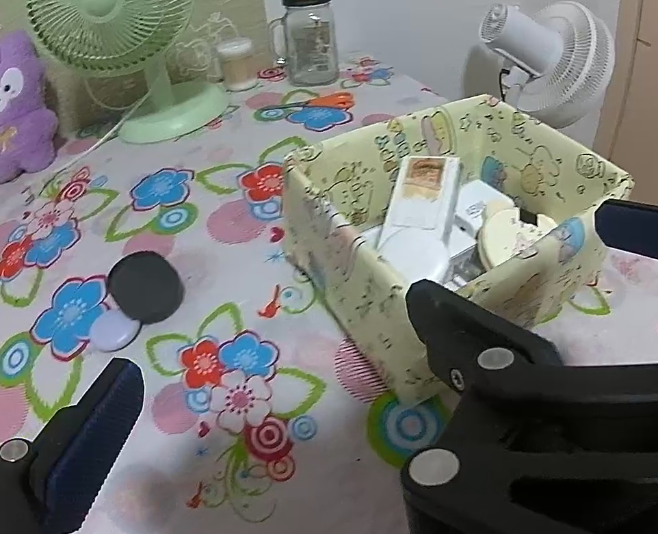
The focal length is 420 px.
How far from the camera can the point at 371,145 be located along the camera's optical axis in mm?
287

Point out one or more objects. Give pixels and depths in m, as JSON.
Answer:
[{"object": "black round puck", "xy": [145, 286], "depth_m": 0.304}, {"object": "pale yellow cartoon-print box", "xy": [349, 286], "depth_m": 0.228}, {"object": "small lilac oval case", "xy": [115, 331], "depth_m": 0.288}]

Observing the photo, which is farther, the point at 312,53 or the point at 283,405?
the point at 312,53

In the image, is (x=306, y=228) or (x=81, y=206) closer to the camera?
(x=306, y=228)

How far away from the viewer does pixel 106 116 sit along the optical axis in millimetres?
603

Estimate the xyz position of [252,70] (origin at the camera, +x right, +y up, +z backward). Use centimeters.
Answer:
(-11.8, 30.9, -60.4)

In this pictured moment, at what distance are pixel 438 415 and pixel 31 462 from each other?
0.723 feet

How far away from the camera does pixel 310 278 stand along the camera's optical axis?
12.72 inches

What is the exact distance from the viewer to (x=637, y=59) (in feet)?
2.84

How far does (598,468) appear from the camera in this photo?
0.04m

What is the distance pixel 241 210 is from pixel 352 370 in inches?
7.83

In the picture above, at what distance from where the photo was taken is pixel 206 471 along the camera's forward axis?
8.68 inches

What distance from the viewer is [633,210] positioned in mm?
123

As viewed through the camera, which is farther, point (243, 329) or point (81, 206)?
point (81, 206)

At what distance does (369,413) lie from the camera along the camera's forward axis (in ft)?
0.79

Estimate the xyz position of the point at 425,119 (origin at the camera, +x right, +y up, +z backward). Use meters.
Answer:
(0.075, 0.111, -0.300)

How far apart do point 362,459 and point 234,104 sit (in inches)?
20.24

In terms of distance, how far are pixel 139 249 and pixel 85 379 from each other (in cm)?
13.9
